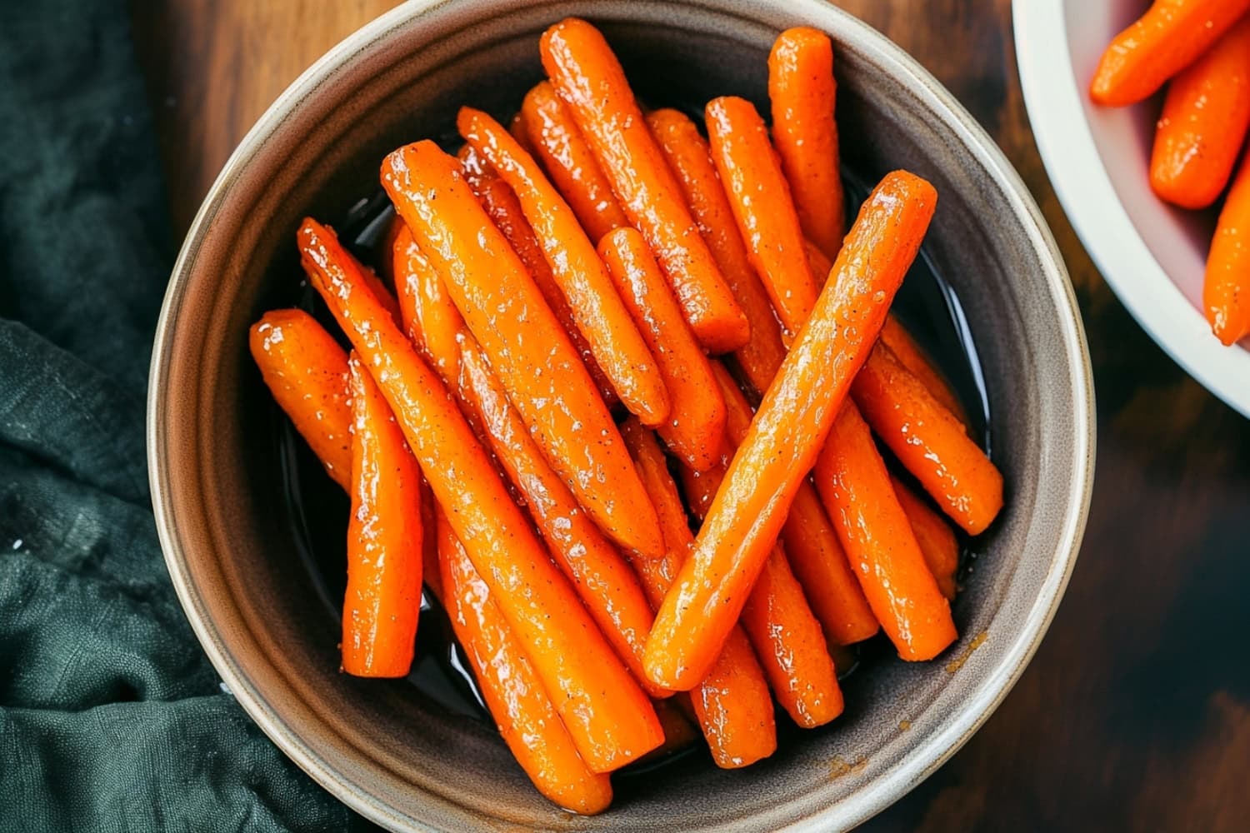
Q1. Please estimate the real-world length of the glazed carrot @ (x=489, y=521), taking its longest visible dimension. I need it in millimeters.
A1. 110 millimeters

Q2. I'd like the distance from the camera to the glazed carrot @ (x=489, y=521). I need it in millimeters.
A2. 298 millimeters

